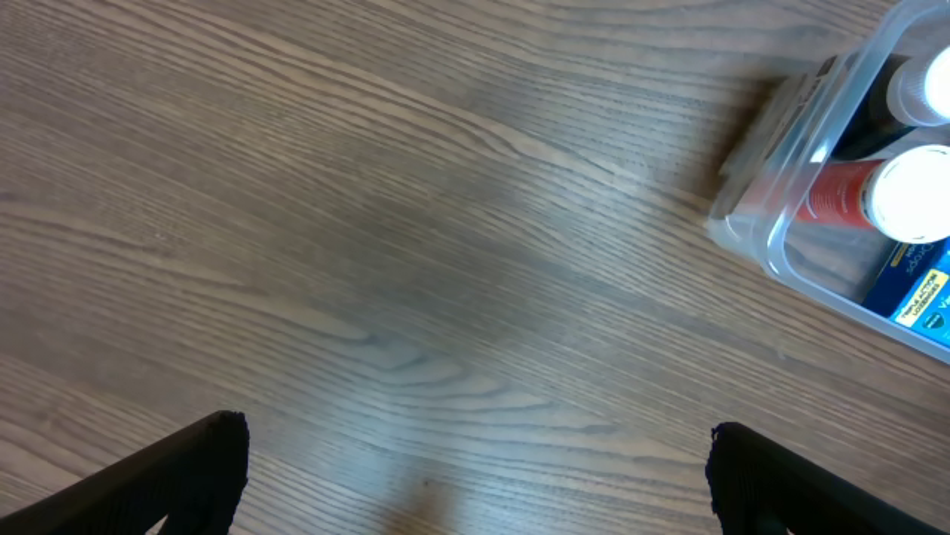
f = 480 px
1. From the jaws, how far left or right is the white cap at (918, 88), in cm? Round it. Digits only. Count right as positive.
+18
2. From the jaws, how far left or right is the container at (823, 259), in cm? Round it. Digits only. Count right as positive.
+22
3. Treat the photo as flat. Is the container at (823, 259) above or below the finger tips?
above
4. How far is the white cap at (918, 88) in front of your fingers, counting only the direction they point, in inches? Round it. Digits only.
5
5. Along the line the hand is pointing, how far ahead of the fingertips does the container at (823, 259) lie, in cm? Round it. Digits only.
21
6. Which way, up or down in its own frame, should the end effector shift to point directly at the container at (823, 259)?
down
